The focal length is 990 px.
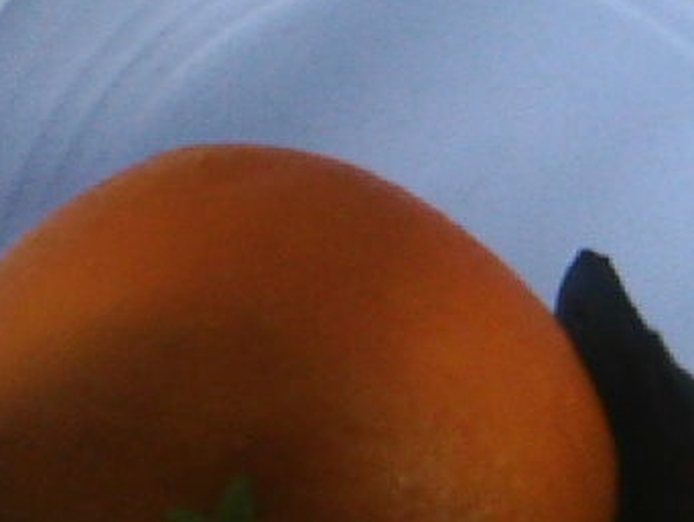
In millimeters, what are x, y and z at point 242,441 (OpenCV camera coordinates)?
(-8, 14, 81)

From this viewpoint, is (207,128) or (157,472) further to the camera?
(207,128)

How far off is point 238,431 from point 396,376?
14 mm

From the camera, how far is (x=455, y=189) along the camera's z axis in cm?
21.9

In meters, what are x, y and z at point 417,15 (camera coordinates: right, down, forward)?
(0.016, -0.056, 0.224)

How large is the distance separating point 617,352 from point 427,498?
30 millimetres

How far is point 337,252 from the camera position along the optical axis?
0.090 m

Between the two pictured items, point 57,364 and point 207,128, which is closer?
point 57,364

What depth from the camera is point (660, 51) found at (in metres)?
0.225

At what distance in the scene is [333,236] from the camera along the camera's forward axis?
0.091 meters

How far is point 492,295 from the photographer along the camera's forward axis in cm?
9.4

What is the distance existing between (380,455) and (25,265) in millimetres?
38

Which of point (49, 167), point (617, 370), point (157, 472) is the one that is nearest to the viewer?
point (157, 472)

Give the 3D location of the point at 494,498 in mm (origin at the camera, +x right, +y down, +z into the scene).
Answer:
(12, 19, 85)

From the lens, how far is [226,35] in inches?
8.71

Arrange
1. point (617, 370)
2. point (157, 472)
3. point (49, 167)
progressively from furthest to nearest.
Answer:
point (49, 167) → point (617, 370) → point (157, 472)

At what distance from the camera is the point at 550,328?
9.9 centimetres

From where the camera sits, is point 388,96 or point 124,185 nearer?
point 124,185

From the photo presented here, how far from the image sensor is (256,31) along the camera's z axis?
222mm

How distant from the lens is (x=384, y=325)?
86mm

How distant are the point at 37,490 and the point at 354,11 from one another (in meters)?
0.162

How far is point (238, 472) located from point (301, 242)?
2.1 centimetres
